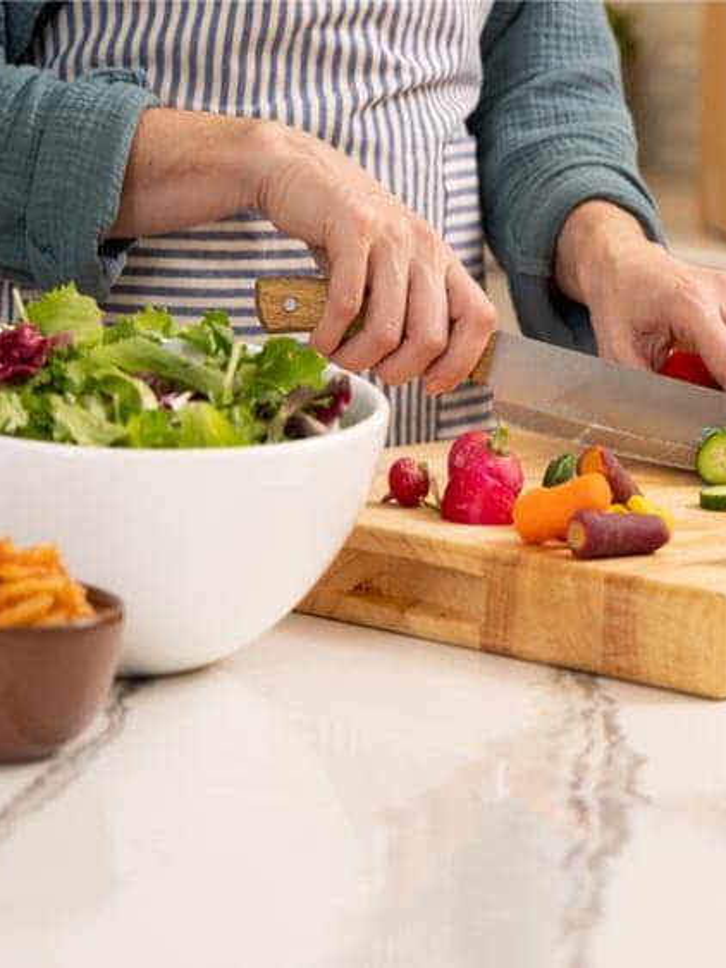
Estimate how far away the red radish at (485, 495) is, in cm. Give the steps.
Endpoints: (442, 495), (518, 495)
True size ≈ 4.0 cm
Size in the image = 518 − 442 = 76 px
Focal length ≈ 3840 px
Depth = focal length × true size ÷ size in the image = 3840 × 4.0 ÷ 76 = 202.1 cm
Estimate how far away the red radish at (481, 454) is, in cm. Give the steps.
Endpoints: (446, 470), (523, 470)
True size ≈ 4.1 cm
Size in the image = 523 − 446 = 77 px
Depth = focal length × true size ÷ size in the image = 3840 × 4.1 ÷ 77 = 204.5 cm
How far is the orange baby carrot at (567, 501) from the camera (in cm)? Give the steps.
Endpoints: (512, 524), (612, 495)
True size ≈ 5.3 cm
Size in the image = √((612 − 512)² + (524 − 495)²) = 104 px
Depth = focal length × true size ÷ size in the image = 3840 × 5.3 ÷ 104 = 195.7 cm
